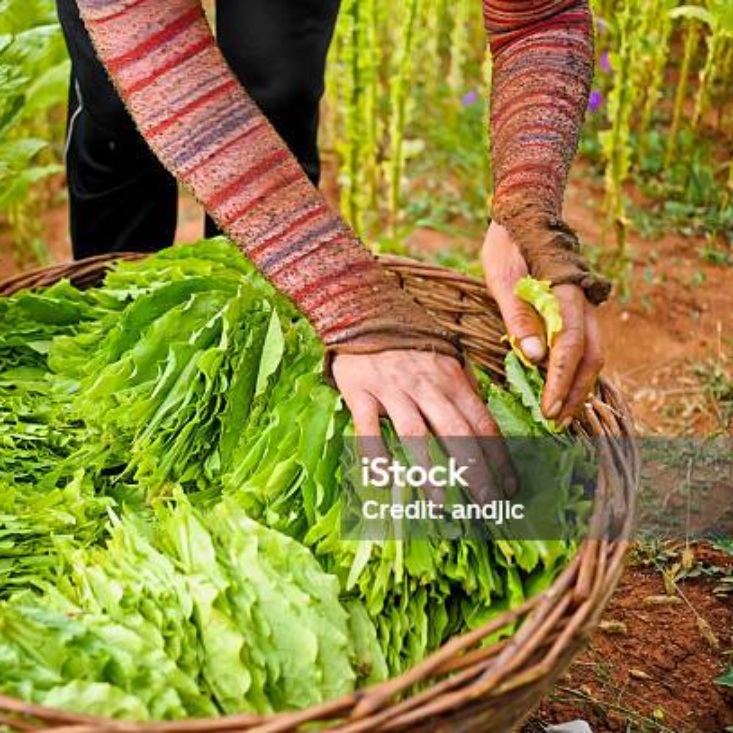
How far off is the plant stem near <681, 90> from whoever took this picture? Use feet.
9.7

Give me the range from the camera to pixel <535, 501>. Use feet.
5.2

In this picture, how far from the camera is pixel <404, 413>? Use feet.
5.1

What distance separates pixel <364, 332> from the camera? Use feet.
5.1

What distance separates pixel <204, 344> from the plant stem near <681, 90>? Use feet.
5.0

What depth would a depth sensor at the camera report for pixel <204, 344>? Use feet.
5.7

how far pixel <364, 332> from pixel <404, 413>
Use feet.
0.3

